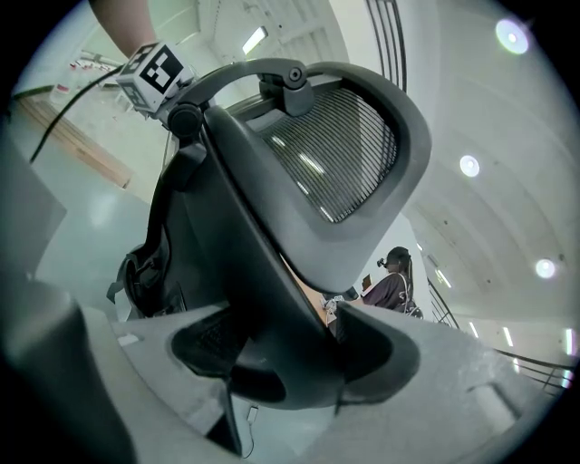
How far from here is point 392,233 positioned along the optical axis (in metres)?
3.247

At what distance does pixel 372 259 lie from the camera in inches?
124.41

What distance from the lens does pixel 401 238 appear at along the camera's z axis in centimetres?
310.6
